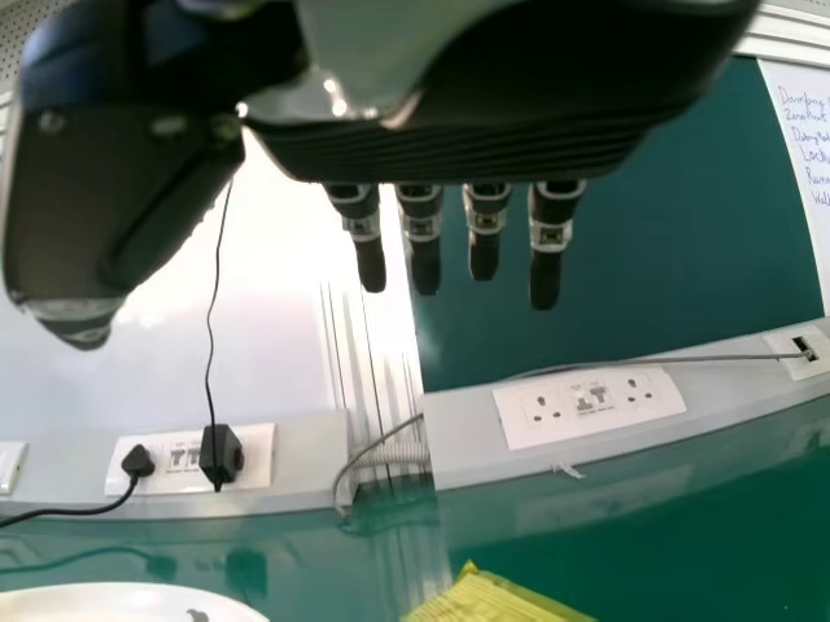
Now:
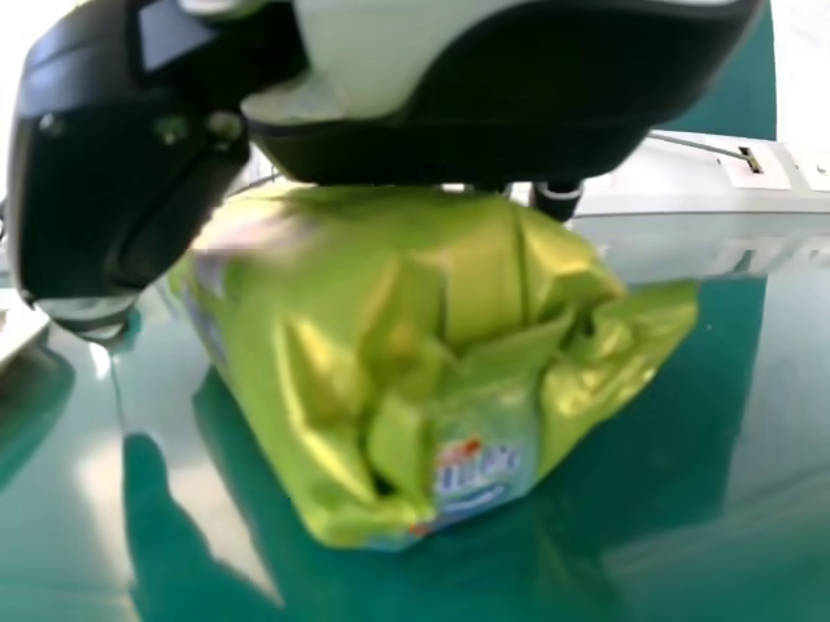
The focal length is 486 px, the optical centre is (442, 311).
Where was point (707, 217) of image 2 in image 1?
[775, 418]
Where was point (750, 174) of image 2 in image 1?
[807, 363]
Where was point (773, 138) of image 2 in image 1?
[821, 313]
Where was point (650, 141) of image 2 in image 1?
[715, 358]
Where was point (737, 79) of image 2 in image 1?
[781, 271]
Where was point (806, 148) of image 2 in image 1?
out of view
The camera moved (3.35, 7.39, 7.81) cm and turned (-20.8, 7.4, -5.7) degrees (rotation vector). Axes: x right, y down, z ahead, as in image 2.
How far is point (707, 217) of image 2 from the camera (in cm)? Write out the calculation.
Same point in image 1: (775, 418)
Lens distortion: too large to triangulate
Depth ≈ 49.3 cm
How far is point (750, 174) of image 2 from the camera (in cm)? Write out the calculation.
Same point in image 1: (807, 363)
Lens distortion: too large to triangulate
Depth ≈ 51.7 cm
